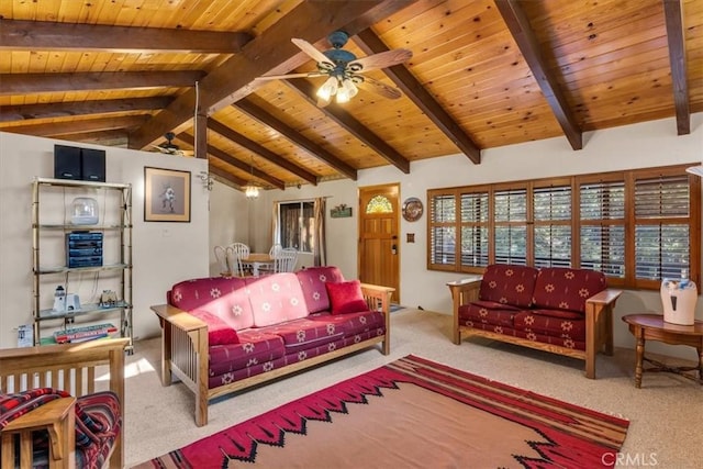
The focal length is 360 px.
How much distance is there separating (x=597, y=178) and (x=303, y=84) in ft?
11.8

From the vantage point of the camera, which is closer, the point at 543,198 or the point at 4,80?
the point at 4,80

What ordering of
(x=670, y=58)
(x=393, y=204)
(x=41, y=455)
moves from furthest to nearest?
(x=393, y=204), (x=670, y=58), (x=41, y=455)

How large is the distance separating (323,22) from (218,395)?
293 cm

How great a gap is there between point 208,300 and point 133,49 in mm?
2205

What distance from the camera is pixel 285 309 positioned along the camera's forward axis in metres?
3.50

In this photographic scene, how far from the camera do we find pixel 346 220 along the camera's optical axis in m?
7.03

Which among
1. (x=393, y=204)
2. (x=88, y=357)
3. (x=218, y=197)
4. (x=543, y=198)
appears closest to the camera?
(x=88, y=357)

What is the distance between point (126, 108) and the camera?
186 inches

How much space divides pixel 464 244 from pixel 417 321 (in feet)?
4.34

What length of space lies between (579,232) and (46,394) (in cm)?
488

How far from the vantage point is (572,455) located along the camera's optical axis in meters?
2.07

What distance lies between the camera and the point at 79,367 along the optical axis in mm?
1915

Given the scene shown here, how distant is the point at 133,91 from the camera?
183 inches

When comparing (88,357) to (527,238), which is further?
(527,238)

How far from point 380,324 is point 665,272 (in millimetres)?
3005

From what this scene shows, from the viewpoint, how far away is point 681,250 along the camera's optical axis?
3.61m

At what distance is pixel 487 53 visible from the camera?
11.0ft

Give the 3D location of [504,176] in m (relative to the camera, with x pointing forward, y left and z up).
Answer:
(4.87, -2.09, 0.80)

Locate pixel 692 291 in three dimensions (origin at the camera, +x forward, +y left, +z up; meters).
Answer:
(2.91, -2.78, -0.47)

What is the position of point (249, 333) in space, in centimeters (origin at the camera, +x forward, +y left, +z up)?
(305, 87, -85)

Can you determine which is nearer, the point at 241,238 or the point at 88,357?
the point at 88,357

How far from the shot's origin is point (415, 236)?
5.88 meters
